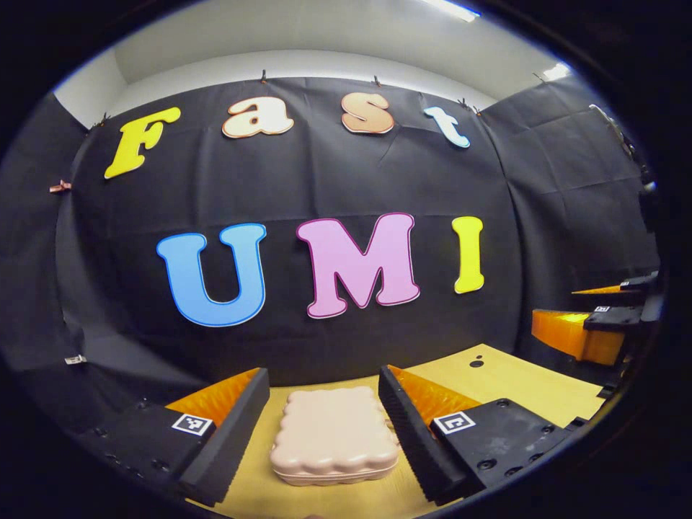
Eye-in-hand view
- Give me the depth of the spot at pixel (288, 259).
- It's roughly 0.529 meters from the lens.
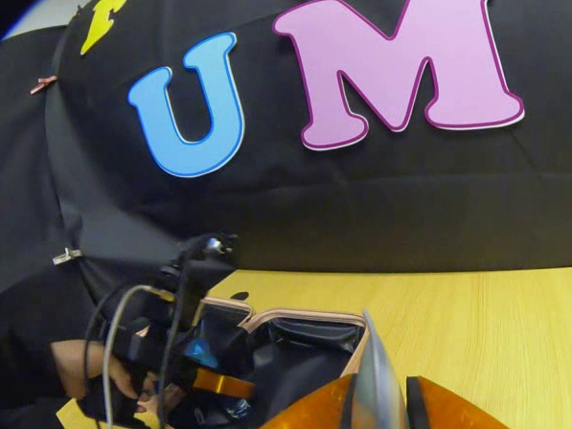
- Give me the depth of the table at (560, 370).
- It's roughly 0.219 meters from the lens.
